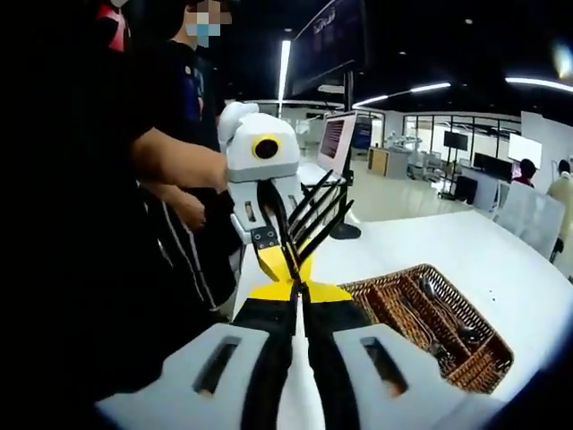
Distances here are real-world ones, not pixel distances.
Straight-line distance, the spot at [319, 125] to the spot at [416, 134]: 3.3 metres.
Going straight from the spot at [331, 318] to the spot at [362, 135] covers 6.4 metres.
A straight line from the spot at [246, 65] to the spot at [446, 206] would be 5.4 metres long.
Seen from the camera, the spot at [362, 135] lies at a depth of 5.7 metres.
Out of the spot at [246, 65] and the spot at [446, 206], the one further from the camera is the spot at [246, 65].
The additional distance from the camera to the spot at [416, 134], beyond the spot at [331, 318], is 5.0 metres.
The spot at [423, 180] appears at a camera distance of 4.9 metres.
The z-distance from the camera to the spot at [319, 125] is 5.2 metres.
